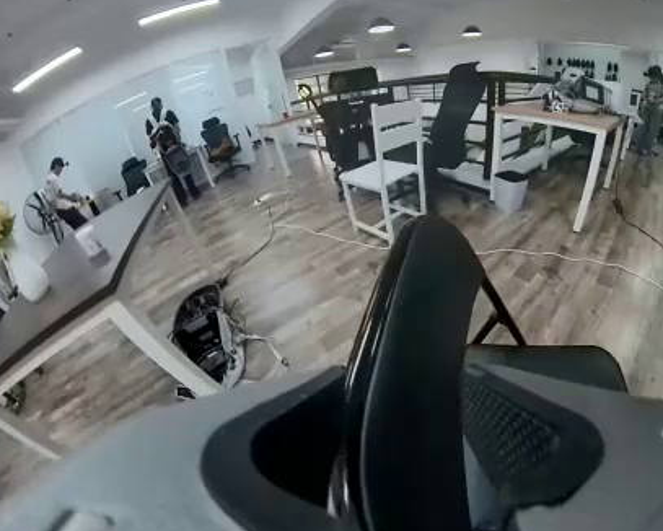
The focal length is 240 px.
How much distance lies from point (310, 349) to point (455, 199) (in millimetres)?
1619

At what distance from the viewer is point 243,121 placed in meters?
4.492

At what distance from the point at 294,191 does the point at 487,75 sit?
229.1cm

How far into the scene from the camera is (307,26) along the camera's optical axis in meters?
3.054

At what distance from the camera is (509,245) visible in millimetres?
1246

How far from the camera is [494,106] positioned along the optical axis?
4.540 feet

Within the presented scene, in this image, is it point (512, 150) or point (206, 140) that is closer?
point (512, 150)

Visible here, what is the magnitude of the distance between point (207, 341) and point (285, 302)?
47.1 centimetres

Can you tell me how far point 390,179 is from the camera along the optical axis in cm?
134.9

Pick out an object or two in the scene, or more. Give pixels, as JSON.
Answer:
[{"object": "backrest", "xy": [412, 388]}]

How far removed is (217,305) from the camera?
1.386 metres

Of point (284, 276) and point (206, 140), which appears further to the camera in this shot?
point (206, 140)

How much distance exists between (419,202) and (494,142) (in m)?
0.765

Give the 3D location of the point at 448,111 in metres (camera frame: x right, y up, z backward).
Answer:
(0.868, 1.230, -1.568)

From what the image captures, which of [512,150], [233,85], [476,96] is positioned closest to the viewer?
[476,96]

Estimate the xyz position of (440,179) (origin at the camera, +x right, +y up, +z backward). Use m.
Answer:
(1.021, 0.831, -2.108)

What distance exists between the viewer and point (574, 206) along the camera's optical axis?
131.3 centimetres

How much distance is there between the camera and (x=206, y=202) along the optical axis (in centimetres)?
353.0
